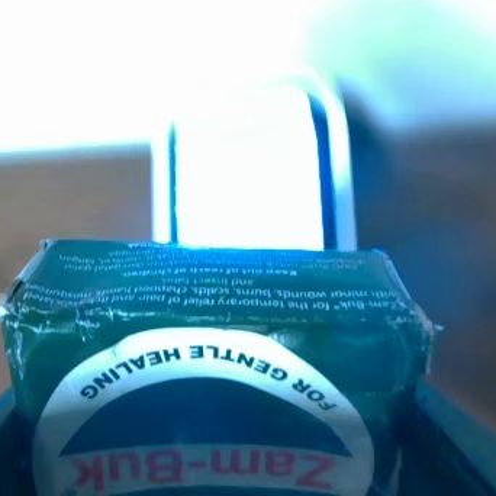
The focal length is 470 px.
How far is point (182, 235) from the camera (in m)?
0.211
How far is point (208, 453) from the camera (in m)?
0.068
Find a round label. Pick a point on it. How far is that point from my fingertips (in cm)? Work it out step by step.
Where the fingertips would meet: at (192, 406), depth ~ 9.5 cm
Round label: at (195, 411), depth ~ 6.6 cm
Ahead = object depth - fingertip depth = 6.6 - 9.5 = -2.9 cm
Right of the fingertips ~ 0.0 cm
Down from the fingertips ~ -1.0 cm
Straight-line distance = sqrt(ahead**2 + right**2 + down**2) = sqrt((-2.9)**2 + 0.0**2 + (-1.0)**2) = 3.1 cm
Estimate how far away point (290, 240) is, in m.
0.197
